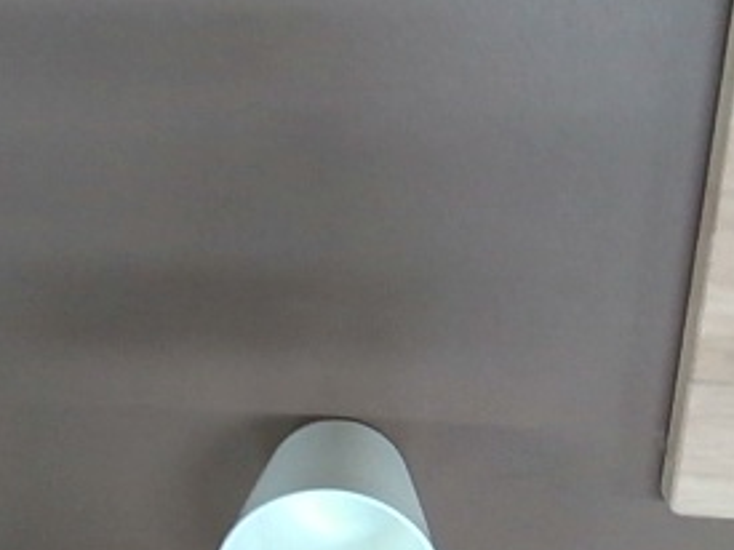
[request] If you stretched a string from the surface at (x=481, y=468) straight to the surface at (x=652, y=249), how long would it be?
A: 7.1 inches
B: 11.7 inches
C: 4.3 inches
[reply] C
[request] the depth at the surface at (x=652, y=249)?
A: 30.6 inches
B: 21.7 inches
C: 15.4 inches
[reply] C
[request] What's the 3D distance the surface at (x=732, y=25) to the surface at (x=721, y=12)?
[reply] 0.3 inches
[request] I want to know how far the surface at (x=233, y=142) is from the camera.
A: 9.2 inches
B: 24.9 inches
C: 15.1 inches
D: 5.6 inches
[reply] C
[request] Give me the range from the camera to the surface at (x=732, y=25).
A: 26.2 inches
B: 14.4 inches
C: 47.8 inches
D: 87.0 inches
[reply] B
